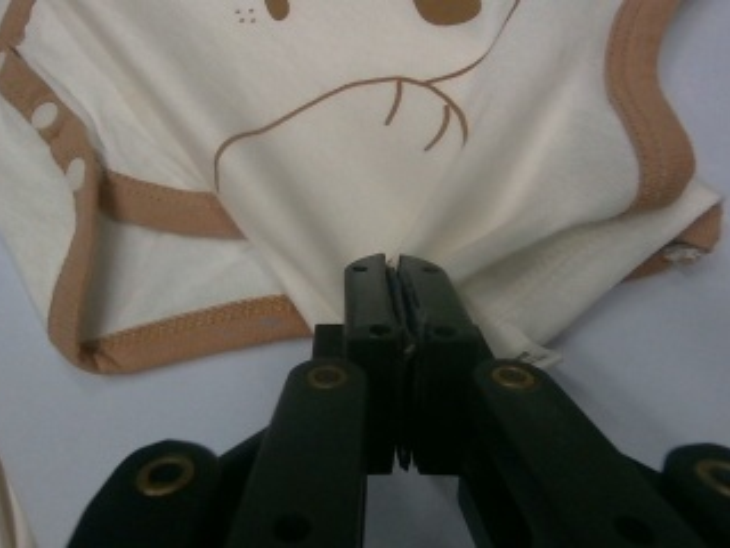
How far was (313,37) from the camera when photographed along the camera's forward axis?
14.7cm

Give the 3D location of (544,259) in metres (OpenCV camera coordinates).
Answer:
(0.034, -0.003, 0.096)

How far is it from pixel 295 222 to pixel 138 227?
0.043 meters

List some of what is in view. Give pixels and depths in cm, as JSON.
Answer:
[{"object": "bodysuit", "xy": [338, 195], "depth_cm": 12.6}]

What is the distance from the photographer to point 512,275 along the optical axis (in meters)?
0.094

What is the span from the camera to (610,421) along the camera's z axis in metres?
0.102

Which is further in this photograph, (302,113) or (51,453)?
(302,113)

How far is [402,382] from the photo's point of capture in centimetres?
8.0

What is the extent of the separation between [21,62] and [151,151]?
60 millimetres

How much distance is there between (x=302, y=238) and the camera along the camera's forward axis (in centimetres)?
12.0

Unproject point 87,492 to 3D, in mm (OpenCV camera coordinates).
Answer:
(-61, 48, 105)

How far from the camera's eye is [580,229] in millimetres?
114

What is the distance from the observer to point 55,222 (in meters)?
0.129

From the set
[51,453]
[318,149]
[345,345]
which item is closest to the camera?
[345,345]

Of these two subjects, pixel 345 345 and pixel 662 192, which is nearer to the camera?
pixel 345 345

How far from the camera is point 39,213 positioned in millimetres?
131

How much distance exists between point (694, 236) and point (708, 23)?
67 millimetres

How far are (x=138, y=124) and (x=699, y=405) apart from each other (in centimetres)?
15.5
